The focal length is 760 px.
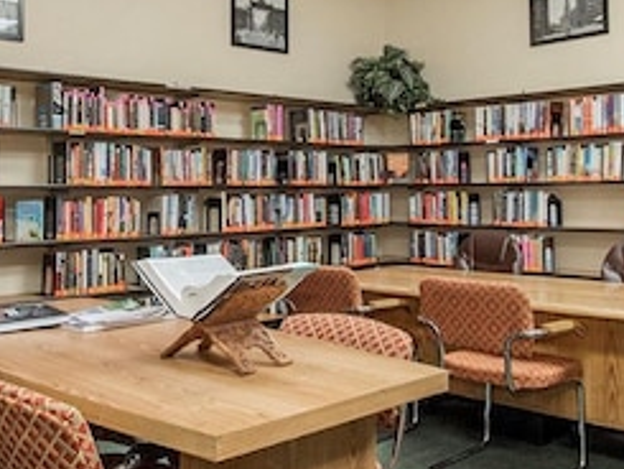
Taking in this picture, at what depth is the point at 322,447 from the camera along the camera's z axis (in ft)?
6.35

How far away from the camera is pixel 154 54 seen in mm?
5230

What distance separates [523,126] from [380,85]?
3.91 feet

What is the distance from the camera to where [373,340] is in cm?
243

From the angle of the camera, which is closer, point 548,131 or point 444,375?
point 444,375

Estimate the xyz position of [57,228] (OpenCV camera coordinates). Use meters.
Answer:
(-1.53, -0.04, 4.42)

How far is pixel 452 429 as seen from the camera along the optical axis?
4.06 metres

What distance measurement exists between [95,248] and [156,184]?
58 cm

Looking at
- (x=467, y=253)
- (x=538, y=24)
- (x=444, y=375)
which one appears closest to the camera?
(x=444, y=375)

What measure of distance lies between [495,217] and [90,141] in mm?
3209

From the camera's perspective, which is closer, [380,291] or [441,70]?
[380,291]

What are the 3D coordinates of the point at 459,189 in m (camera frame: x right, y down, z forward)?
(1.17, -0.38, 6.28)

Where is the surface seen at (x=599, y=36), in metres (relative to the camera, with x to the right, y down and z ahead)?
(2.08, -1.46, 5.70)

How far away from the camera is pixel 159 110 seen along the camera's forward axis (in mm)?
4879

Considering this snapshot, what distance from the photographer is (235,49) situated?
579 cm

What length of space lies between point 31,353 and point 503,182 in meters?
4.46

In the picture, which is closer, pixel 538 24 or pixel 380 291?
pixel 380 291

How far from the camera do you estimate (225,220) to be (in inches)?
212

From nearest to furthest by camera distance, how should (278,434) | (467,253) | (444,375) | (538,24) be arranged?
(278,434), (444,375), (467,253), (538,24)

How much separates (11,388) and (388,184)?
17.0ft

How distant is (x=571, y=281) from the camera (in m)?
4.17

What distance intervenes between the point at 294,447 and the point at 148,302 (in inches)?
55.0

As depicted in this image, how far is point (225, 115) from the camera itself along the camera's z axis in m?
5.70
